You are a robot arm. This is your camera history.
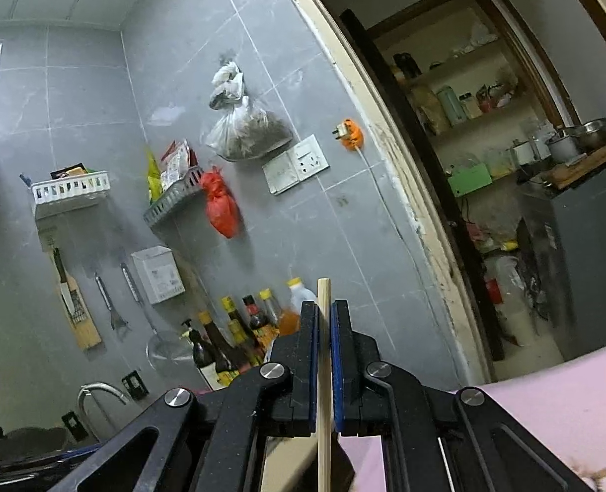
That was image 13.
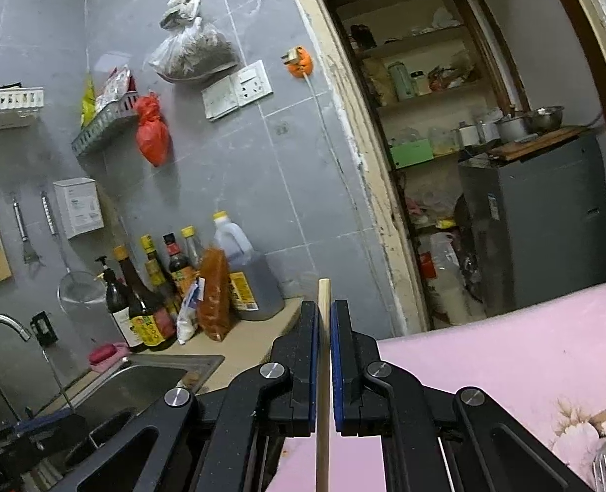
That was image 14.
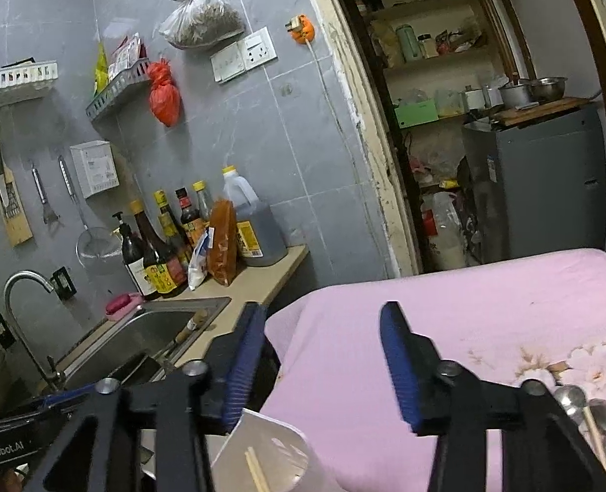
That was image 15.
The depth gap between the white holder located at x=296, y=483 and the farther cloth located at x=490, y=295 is 23 centimetres.
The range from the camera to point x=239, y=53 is 62 centimetres.
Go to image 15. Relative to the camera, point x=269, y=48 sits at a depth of 60 centimetres.
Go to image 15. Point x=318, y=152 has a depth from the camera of 68 centimetres.
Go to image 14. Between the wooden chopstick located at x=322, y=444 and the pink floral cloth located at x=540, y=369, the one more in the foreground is the wooden chopstick.
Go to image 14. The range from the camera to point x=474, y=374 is 29 centimetres.
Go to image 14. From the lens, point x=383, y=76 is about 163 centimetres away.
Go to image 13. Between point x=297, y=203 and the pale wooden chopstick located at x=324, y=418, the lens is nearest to the pale wooden chopstick located at x=324, y=418.
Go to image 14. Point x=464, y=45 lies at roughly 144 centimetres from the camera.
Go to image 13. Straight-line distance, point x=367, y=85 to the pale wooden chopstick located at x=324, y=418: 68 centimetres.
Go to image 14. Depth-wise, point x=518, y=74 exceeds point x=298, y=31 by 62 centimetres.
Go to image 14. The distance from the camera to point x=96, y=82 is 75 centimetres.
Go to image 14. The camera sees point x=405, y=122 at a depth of 174 centimetres.
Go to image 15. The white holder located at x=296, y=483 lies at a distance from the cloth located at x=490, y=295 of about 34 centimetres.
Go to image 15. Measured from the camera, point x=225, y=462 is 16 centimetres away.
